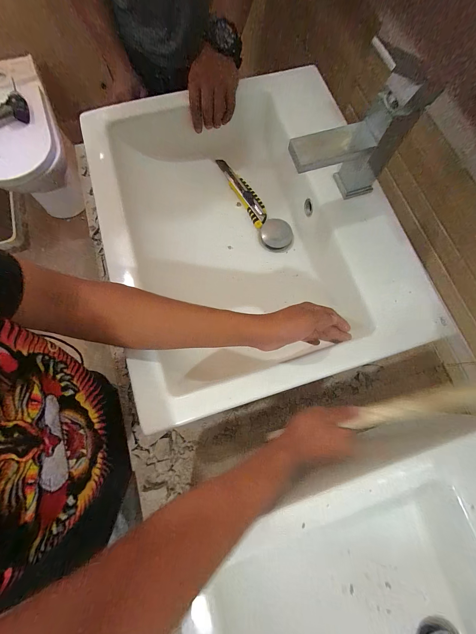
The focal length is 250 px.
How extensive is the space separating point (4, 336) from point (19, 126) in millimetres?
1567

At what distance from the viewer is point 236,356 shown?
424mm

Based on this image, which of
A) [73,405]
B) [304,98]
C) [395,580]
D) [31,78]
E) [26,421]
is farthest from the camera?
[31,78]

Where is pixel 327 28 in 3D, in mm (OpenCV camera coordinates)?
(141, -454, 387)

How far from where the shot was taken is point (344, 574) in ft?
1.223

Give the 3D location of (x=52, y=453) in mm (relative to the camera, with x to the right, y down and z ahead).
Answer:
(-188, 139, 249)

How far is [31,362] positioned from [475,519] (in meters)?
0.618

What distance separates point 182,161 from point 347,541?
75.3cm

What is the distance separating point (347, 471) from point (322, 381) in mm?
193

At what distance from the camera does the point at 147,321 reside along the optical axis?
0.296 meters

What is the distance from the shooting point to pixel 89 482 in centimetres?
29.6

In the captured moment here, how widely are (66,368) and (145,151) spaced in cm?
43.8

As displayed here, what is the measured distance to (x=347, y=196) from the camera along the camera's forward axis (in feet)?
1.351

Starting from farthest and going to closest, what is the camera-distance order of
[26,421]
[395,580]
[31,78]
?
[31,78]
[395,580]
[26,421]

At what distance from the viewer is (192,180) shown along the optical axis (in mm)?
544

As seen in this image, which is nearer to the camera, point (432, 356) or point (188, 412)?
point (188, 412)

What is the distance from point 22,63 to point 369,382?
6.941 ft

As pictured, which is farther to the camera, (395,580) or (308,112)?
(308,112)

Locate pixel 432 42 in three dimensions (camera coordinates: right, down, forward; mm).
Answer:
(252, -357, 319)

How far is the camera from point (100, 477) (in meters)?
0.325

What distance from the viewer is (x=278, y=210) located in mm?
567

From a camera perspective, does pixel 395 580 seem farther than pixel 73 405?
Yes

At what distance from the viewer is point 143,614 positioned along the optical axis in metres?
0.179
